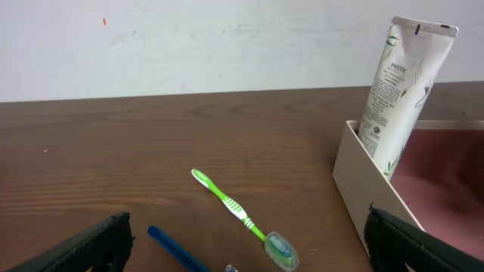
In this image, is the green toothbrush at column 280, row 249 less than 7 cm from the tips of the fingers?
No

In the direction the fingers point, how far is the white tube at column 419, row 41 ahead of the jaws?
Approx. 15.6 cm

In the end effector frame, what up/down move lines me up with the white tube?
Up by 5.3 cm

